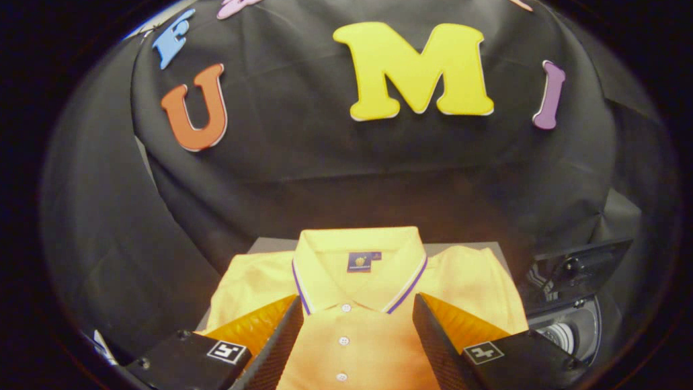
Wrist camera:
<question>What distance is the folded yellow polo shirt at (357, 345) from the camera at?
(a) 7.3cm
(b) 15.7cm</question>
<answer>b</answer>
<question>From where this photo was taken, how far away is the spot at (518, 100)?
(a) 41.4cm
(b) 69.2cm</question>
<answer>a</answer>
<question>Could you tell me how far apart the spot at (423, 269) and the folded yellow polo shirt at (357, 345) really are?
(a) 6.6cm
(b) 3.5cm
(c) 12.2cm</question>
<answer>c</answer>
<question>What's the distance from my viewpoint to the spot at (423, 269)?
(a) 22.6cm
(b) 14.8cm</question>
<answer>a</answer>
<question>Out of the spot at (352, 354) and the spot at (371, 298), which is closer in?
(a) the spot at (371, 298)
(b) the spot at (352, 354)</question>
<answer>b</answer>
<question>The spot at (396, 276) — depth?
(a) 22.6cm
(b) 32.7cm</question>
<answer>a</answer>
